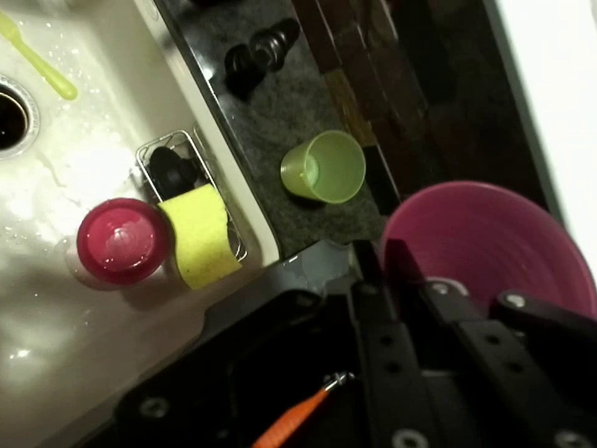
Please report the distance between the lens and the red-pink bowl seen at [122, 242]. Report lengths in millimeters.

652

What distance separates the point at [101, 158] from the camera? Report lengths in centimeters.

65.3

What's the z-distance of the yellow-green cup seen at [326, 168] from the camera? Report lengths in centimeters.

52.4

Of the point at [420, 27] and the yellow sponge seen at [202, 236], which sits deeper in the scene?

yellow sponge seen at [202, 236]

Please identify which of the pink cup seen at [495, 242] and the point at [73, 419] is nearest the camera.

pink cup seen at [495, 242]

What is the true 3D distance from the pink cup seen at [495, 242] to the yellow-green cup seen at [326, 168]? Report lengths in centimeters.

35.4

